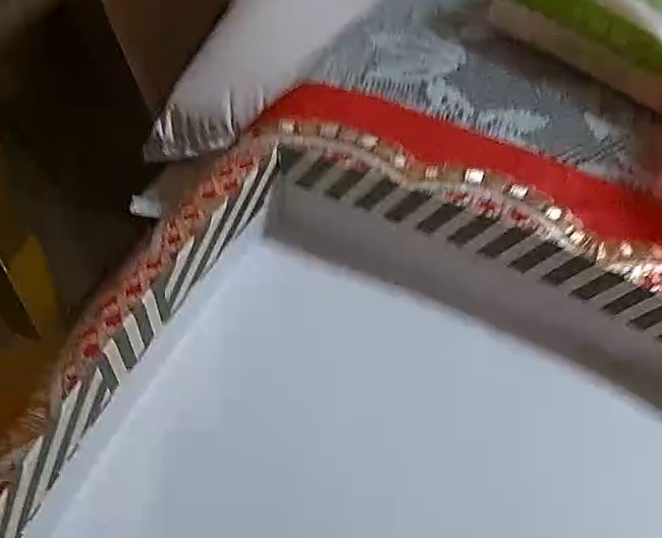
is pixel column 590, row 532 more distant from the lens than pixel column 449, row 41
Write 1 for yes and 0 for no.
0
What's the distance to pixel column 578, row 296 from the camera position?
Approximately 8.4 in
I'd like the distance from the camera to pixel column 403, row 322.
Approximately 9.0 in
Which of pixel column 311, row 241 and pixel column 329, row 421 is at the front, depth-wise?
Pixel column 329, row 421
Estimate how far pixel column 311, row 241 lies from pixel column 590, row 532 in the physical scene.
Approximately 5.9 in
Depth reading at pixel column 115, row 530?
Approximately 6.8 in
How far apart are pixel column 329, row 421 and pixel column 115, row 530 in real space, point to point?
Approximately 3.1 in
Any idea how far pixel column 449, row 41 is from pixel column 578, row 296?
Approximately 9.4 in
